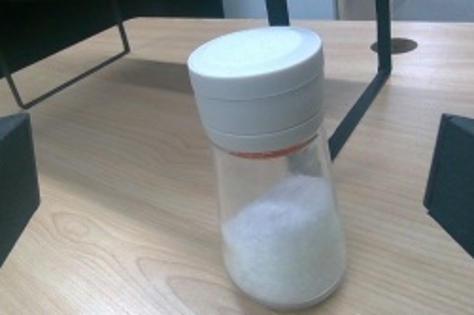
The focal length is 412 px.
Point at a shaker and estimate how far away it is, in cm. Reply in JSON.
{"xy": [272, 164], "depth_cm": 17.6}
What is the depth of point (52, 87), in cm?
59.3
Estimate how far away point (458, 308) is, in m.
0.197
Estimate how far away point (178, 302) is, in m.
0.232
